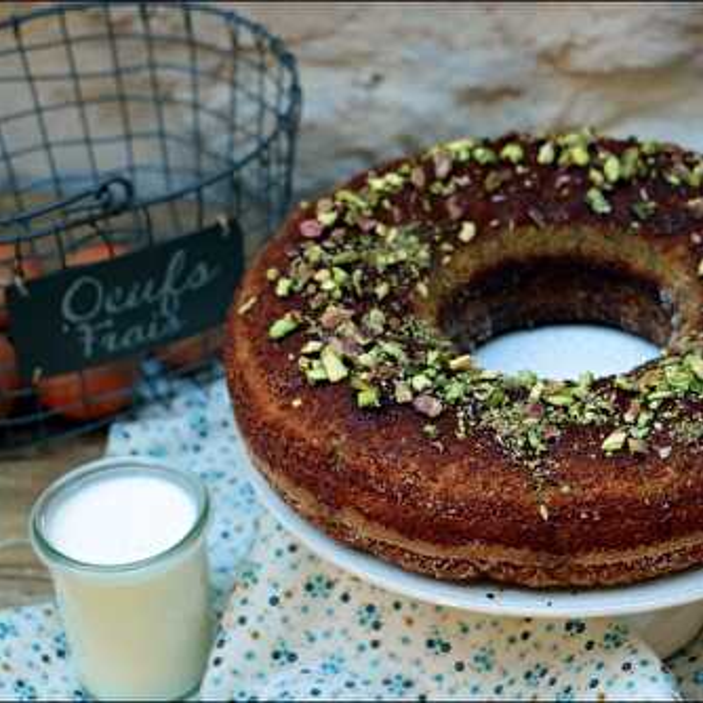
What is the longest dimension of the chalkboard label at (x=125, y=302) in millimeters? 103 mm
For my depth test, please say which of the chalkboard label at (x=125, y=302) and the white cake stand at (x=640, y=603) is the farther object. The chalkboard label
